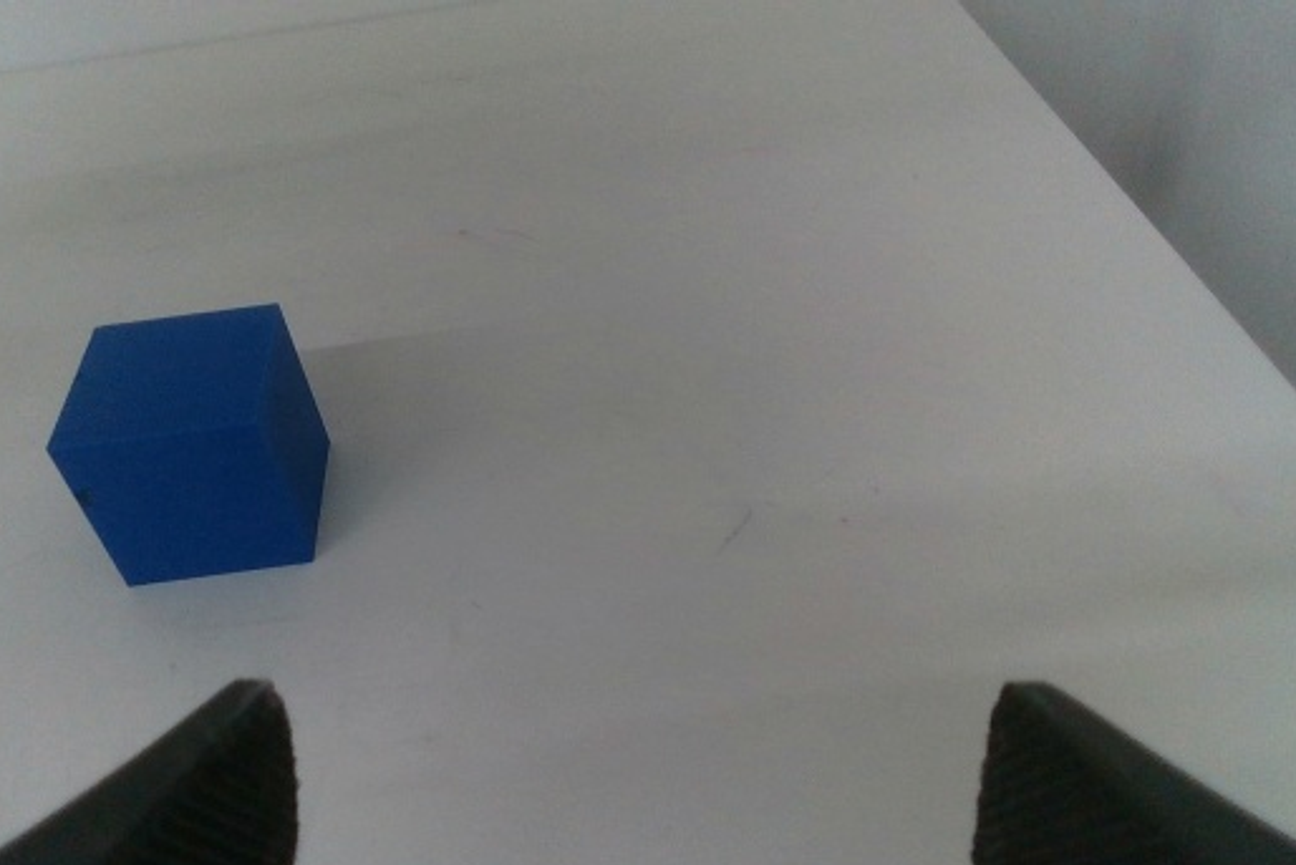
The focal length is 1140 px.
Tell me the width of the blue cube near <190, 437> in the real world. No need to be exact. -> roughly 7cm
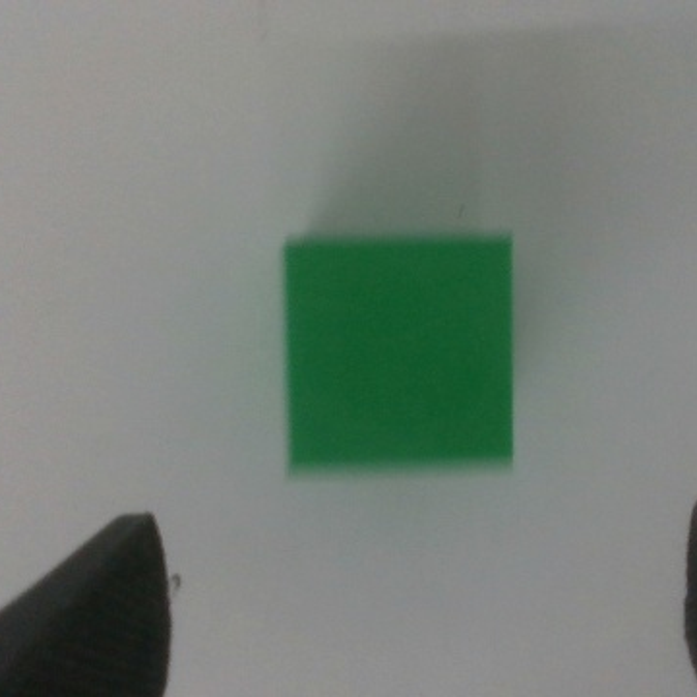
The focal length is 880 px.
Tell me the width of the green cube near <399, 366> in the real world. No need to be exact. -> roughly 5cm
